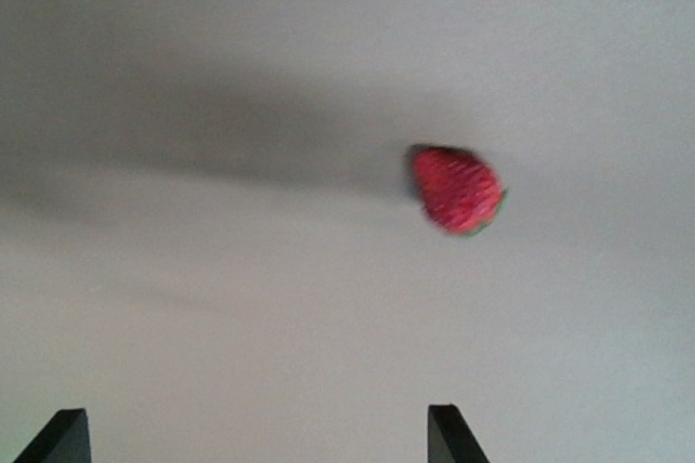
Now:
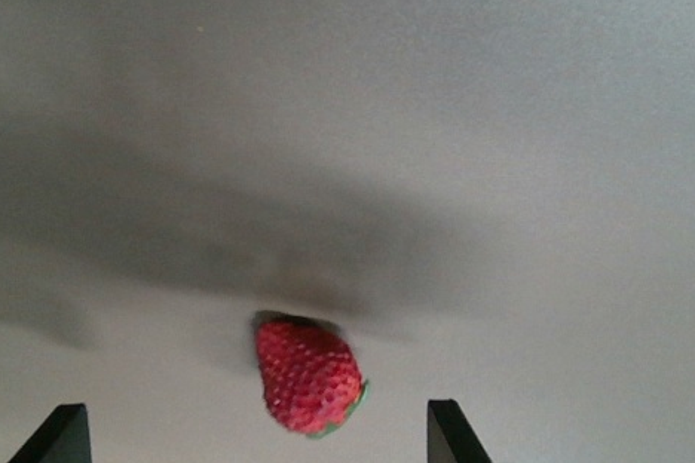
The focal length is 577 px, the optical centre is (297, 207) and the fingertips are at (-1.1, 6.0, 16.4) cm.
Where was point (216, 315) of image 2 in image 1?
[377, 152]
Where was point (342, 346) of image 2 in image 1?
[483, 162]
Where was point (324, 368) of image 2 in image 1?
[473, 177]
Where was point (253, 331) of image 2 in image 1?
[409, 161]
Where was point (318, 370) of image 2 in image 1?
[469, 179]
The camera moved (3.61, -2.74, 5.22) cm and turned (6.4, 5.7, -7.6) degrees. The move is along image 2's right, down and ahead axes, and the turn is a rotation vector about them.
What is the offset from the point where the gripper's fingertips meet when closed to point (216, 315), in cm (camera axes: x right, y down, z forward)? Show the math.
Match in image 1: (377, 152)
Lens distortion: small
With the camera's turn undone = (377, 152) rotated by (-6.4, -5.7, 7.6) degrees = (321, 224)
Disparity in x = 321 - 216 = 105 px
Pixels from centre = 321 - 297 = 24 px
Depth = (focal length * move right - pixels from centre * move ahead) / disparity = (577 * 3.61 - 24 * 5.22) / 105 = (2082.97 - 125.28) / 105 = 1957.69 / 105 = 18.6 cm
Right of the camera = (x - centre x) * depth / focal length = (216 - 297) * 18.6 / 577 = -2.6 cm
Down from the camera = (y - centre y) * depth / focal length = (315 - 207) * 18.6 / 577 = 3.5 cm
Offset = (right, down, depth) - fingertips = (-2.6, 3.5, 18.6) - (-1.1, 6.0, 16.4) = (-1.5, -2.5, 2.2) cm
Between the fingers? no
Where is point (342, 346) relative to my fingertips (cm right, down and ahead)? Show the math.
Match in image 1: (483, 162)
Lens distortion: small
With the camera's turn undone = (483, 162) rotated by (-6.4, -5.7, 7.6) degrees = (421, 247)
Disparity in y = 247 - 346 = -99 px
Pixels from centre = 247 - 207 = 40 px
Depth = (focal length * move down - pixels from centre * move ahead) / disparity = (577 * (-2.74) - 40 * 5.22) / (-99) = (-1580.98 - 208.8) / (-99) = -1789.78 / (-99) = 18.1 cm
Right of the camera = (x - centre x) * depth / focal length = (342 - 297) * 18.1 / 577 = 1.4 cm
Down from the camera = (y - centre y) * depth / focal length = (346 - 207) * 18.1 / 577 = 4.4 cm
Offset = (right, down, depth) - fingertips = (1.4, 4.4, 18.1) - (-1.1, 6.0, 16.4) = (2.5, -1.6, 1.7) cm
Between the fingers? no
